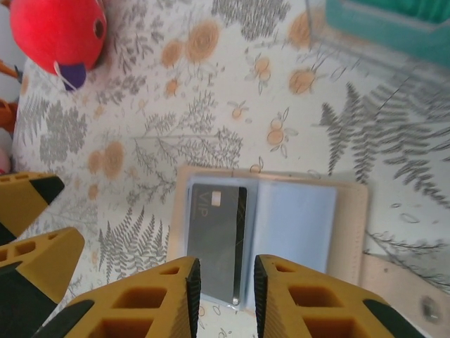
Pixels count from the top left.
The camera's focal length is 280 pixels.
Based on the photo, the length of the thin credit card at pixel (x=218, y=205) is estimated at 86 mm.
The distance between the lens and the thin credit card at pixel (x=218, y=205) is 217 mm.
